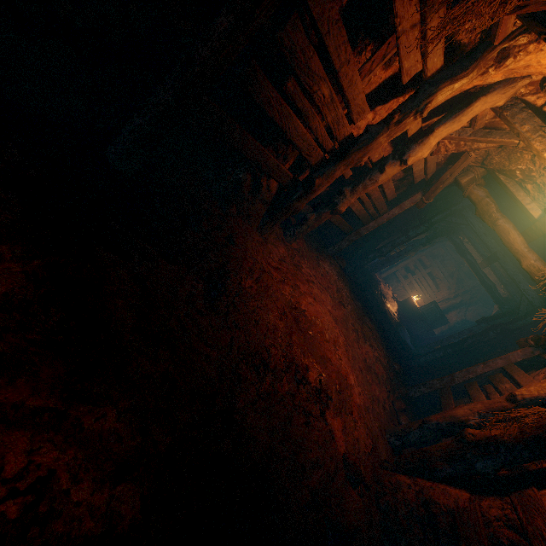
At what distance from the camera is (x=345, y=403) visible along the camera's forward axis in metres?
3.72

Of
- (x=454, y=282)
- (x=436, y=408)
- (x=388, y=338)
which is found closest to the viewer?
(x=436, y=408)

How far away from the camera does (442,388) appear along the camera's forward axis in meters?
6.27

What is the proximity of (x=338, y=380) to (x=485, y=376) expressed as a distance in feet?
18.3

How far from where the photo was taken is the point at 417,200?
23.2ft

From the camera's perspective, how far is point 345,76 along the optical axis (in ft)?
9.96

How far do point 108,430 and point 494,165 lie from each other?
7.67m

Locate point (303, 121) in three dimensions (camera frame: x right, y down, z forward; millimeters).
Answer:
(414, -2069, 3730)

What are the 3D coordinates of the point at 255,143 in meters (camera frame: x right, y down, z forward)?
(-0.22, -1.59, 3.36)

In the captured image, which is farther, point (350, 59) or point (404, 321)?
point (404, 321)

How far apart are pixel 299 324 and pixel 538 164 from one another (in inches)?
214

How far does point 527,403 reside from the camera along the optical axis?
3686mm

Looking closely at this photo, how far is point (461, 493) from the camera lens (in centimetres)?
287

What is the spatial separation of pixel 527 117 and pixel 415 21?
2.86 m

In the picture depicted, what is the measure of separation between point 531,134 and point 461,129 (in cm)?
114

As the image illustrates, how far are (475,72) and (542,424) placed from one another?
13.8 ft

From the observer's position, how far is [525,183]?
221 inches

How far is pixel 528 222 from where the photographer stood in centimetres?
666

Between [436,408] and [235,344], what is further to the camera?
[436,408]

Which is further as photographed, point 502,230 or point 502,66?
point 502,230

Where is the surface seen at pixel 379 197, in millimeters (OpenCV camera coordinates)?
(2538, -1804, 6523)

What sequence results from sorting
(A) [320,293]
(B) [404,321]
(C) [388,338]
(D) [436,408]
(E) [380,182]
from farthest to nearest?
(B) [404,321] → (C) [388,338] → (D) [436,408] → (A) [320,293] → (E) [380,182]

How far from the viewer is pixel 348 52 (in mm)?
2799
